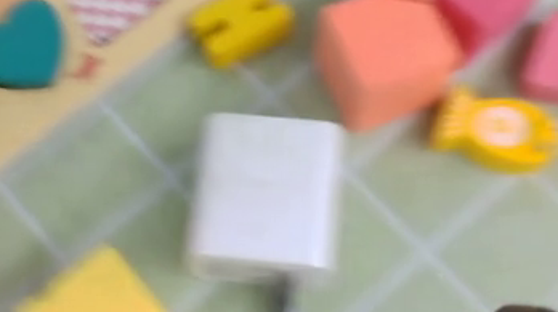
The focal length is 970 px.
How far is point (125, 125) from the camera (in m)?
0.366
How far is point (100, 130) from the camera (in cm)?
36.6
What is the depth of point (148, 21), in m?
0.384
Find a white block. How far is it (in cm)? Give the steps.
Position in the image: (263, 191)
Endpoints: (259, 278), (271, 118)
Span in the image = sqrt((271 - 259)^2 + (278 - 118)^2) = 160 px
Actual span ≈ 5.4 cm
Distance from the camera = focal length * actual span / span in the image = 970 * 5.4 / 160 = 32.7 cm
